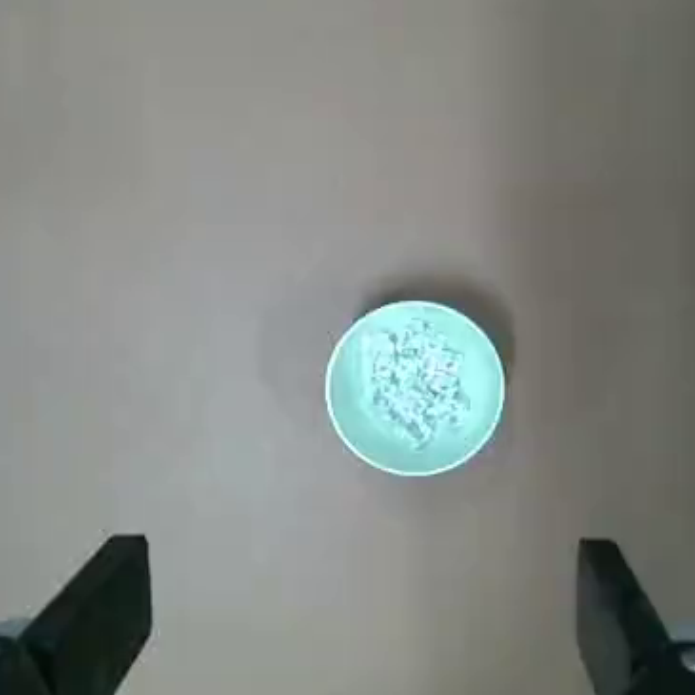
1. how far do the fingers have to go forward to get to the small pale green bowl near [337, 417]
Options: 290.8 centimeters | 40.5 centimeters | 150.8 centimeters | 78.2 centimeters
40.5 centimeters
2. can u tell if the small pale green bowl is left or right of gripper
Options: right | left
left
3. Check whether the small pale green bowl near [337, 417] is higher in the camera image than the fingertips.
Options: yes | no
yes
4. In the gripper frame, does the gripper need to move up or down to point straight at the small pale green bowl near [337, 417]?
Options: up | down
down
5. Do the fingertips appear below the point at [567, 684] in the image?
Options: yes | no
no
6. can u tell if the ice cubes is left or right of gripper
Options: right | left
right
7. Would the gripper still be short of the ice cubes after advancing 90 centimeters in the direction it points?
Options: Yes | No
No
